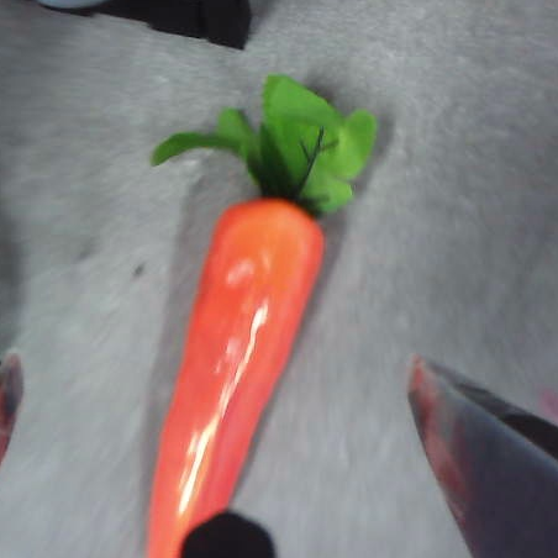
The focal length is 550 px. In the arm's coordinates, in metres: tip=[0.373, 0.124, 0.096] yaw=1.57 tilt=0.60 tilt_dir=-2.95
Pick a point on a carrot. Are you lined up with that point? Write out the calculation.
Carrot: pixel (240, 340)
Where the gripper would land, going straight down: (236, 374)
Offset right in the image ≈ 0.001 m
Offset up in the image ≈ 0.011 m
Image right, in the arm's axes = (cos(yaw), sin(yaw)) = (cos(1.57), sin(1.57)) = (0.001, 1.000)
Image up, in the arm's axes = (-sin(yaw), cos(yaw)) = (-1.000, 0.001)
Move = offset right * image right + offset up * image up = 0.001 * (0.001, 1.000) + 0.011 * (-1.000, 0.001) = (-0.011, 0.001) m
New position = tip + move = (0.373, 0.124) + (-0.011, 0.001) = (0.362, 0.125) m
Length of the move = sqrt((-0.011)^2 + 0.001^2) = 0.011 m
Lined up (within 0.02 m)? 0.011 < 0.02, so yes
